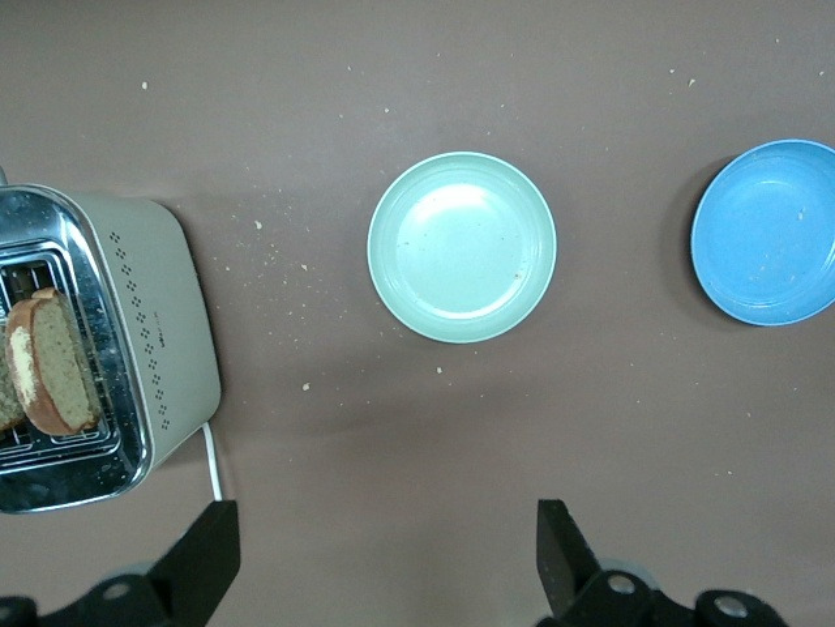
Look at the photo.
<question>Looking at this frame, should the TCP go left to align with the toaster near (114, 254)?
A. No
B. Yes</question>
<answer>B</answer>
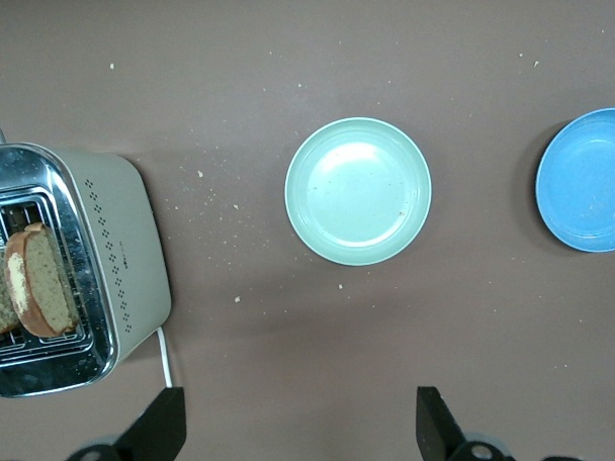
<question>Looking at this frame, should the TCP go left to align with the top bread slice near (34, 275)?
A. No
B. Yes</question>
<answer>B</answer>
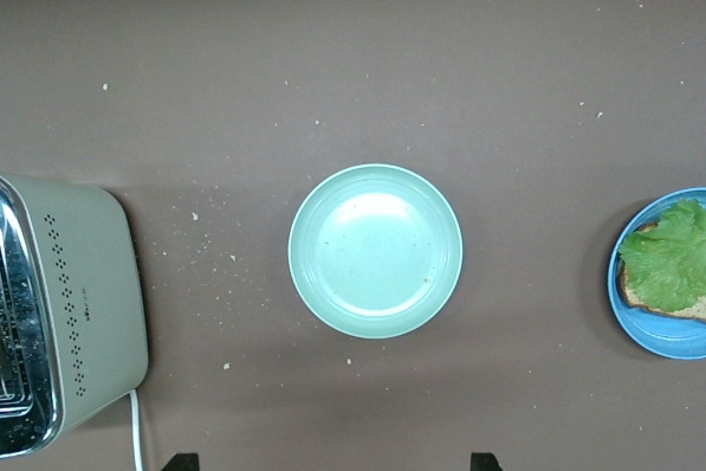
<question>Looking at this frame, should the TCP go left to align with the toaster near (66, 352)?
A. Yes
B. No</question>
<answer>A</answer>
